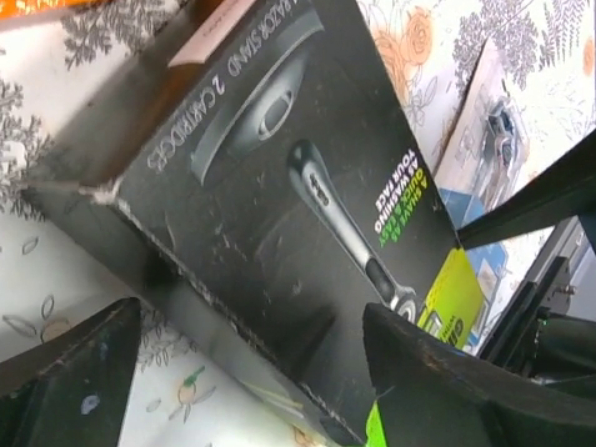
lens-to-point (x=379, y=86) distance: 16.0 centimeters
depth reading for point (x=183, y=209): 11.0 centimeters
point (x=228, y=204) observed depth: 12.0 centimeters
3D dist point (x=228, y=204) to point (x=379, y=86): 6.9 centimeters
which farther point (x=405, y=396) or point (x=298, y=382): point (x=298, y=382)
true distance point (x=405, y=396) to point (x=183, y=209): 6.6 centimeters
